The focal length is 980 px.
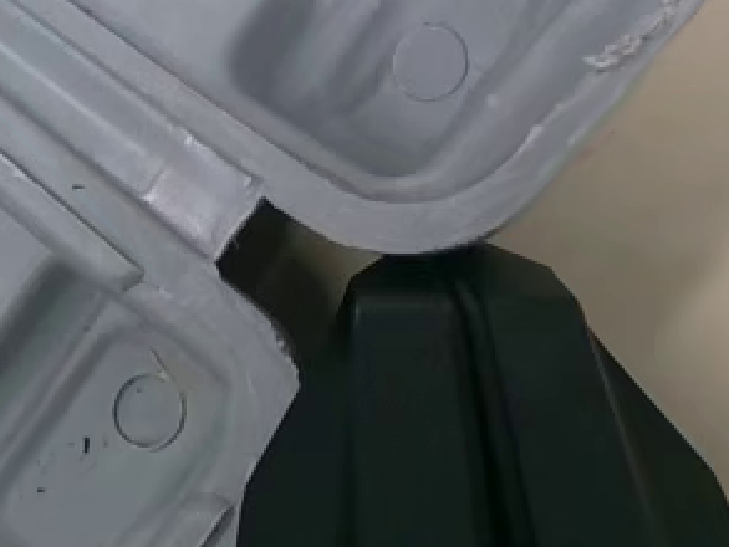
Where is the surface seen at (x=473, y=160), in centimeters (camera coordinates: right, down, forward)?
(1.0, -1.0, 8.9)

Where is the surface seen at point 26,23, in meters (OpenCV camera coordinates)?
(-0.036, -0.027, 0.101)

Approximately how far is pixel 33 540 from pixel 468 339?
6.3cm

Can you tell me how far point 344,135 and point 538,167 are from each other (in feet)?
0.074

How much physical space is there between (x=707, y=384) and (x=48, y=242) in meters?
0.070

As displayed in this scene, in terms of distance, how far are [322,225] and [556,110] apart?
0.97 inches

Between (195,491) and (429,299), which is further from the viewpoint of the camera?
(195,491)

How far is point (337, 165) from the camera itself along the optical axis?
0.302 ft

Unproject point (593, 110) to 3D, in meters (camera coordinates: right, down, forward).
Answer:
(0.022, -0.016, 0.092)

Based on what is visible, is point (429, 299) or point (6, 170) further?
point (6, 170)

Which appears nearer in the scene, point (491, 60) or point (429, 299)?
point (429, 299)

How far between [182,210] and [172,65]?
1.6 cm

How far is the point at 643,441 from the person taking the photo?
0.229 feet

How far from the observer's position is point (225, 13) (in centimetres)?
9.9

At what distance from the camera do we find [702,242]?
0.105m

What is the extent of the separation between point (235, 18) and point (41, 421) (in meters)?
0.050

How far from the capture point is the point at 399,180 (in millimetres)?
90

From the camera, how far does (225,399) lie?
0.094 meters

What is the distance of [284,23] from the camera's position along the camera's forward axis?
10.1 cm

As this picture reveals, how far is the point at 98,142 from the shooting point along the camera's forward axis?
0.098 meters

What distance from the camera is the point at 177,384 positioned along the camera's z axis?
3.99 inches
